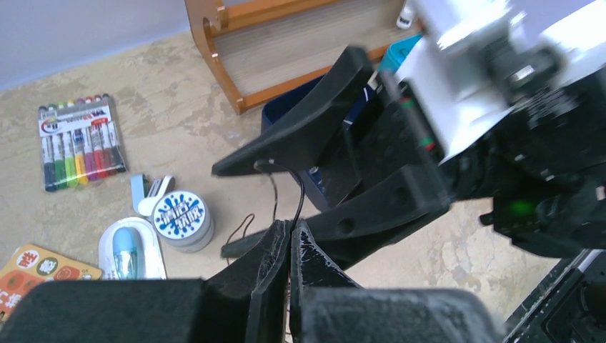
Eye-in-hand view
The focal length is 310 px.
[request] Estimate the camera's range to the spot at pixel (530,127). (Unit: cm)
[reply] 16.3
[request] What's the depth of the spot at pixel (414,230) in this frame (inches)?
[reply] 5.7
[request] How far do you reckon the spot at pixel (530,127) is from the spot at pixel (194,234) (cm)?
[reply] 33.1
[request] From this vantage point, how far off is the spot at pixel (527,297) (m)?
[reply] 0.460
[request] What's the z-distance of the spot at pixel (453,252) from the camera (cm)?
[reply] 47.1
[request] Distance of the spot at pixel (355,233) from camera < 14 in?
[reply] Yes
